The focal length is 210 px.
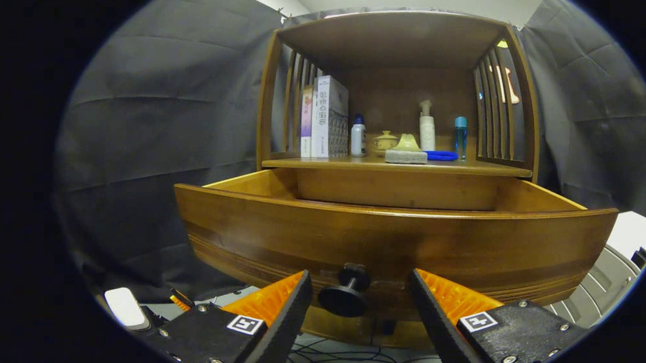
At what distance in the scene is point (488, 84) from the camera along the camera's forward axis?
367mm

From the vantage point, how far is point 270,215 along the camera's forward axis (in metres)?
0.175

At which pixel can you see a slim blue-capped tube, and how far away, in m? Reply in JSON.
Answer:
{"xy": [460, 136], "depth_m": 0.468}

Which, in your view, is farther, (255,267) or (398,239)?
(255,267)

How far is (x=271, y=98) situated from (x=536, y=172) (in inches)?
20.99

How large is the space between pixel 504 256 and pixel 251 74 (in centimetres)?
128.3

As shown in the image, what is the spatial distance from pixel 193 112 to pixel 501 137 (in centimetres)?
109.1

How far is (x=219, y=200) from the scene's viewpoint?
0.202 m

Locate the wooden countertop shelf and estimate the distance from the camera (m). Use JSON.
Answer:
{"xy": [488, 168], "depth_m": 0.266}

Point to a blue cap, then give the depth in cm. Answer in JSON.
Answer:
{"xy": [359, 119], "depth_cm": 54.1}

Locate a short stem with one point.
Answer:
[353,282]

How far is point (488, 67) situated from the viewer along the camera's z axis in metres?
0.339

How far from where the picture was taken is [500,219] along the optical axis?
0.104 metres

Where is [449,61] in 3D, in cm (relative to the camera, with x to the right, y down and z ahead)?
(36.4, -43.2, 45.8)

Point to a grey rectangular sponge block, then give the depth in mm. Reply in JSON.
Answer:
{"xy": [405, 156], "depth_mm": 316}

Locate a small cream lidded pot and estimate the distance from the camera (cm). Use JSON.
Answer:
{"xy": [385, 141], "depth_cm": 52.2}

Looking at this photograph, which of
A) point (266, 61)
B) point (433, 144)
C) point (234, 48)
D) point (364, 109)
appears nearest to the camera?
point (266, 61)

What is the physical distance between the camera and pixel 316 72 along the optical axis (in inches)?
23.65

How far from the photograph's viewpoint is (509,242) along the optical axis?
103 millimetres

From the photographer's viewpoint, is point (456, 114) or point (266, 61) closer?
point (266, 61)

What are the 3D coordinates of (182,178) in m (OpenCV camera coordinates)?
(-0.597, -0.018, 0.742)

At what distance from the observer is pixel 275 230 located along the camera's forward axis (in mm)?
178

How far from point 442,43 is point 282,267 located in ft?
2.067
